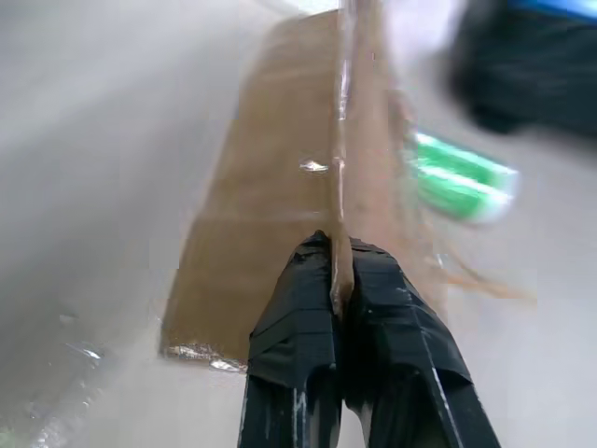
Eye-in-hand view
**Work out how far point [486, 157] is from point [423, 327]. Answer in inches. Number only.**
11.6

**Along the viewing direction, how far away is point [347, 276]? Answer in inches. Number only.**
2.8

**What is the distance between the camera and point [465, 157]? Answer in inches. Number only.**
10.6

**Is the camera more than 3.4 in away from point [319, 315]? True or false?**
false

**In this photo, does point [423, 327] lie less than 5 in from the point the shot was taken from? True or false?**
true

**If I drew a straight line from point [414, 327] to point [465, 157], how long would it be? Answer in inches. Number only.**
9.6

